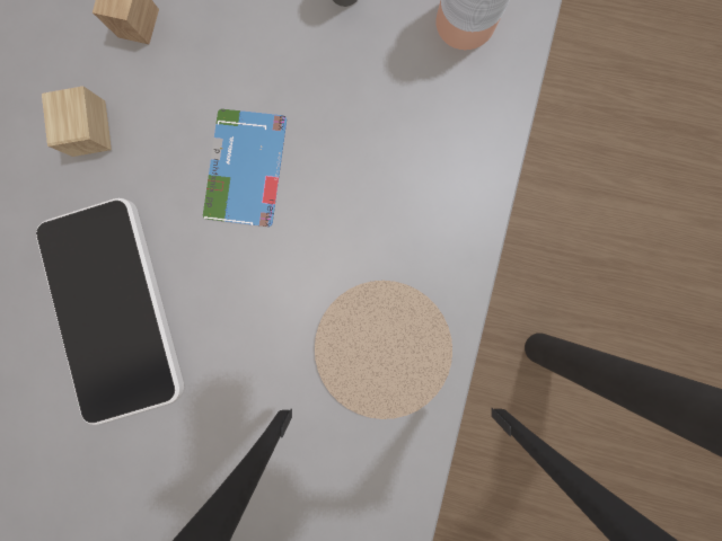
wrist image vertical delta from the gripper axis to the spot at (496,220):
Up: 109 millimeters.
wrist image vertical delta from the gripper axis to the block at (128,18):
Up: 252 millimeters.
wrist image vertical delta from the gripper axis to the coaster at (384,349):
Up: 15 millimeters.
wrist image vertical delta from the gripper axis to the block at (76,122):
Up: 177 millimeters.
wrist image vertical delta from the gripper axis to the phone:
Up: 42 millimeters.
wrist image vertical delta from the gripper axis to the card:
Up: 151 millimeters.
required lateral move for the block at (128,18):
Left.
